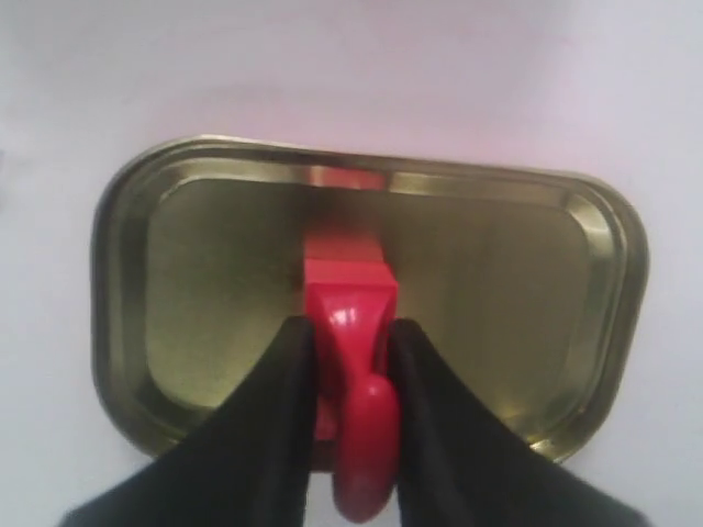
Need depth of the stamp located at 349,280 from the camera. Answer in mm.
about 117 mm

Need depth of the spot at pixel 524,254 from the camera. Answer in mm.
about 144 mm

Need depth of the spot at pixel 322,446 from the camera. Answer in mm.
about 118 mm

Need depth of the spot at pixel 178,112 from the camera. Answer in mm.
about 128 mm

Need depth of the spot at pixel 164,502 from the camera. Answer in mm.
about 60 mm

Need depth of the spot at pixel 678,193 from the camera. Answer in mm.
about 147 mm

